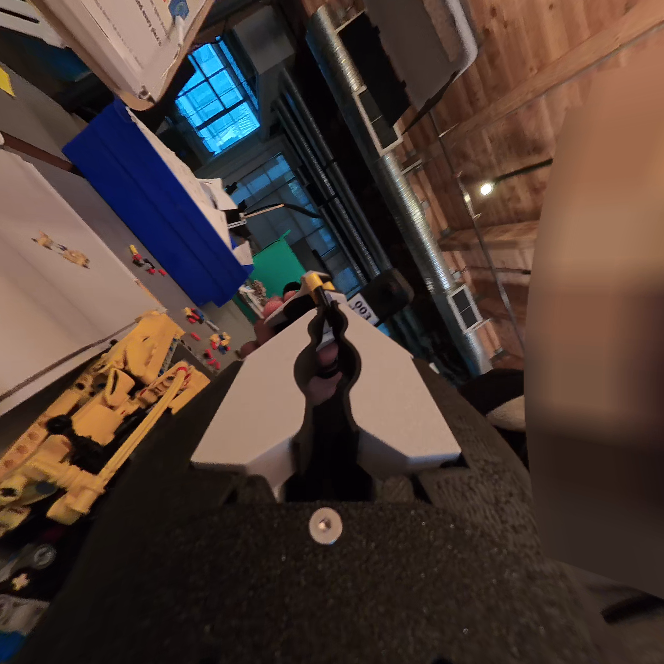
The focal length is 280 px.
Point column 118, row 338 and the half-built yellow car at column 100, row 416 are 12.8 centimetres apart.
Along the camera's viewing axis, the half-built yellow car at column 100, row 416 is 12.8 centimetres out.
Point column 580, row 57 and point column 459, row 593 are 283.3 centimetres apart.
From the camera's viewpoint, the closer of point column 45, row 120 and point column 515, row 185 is point column 45, row 120.
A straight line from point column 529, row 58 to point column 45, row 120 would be 332.3 centimetres long.
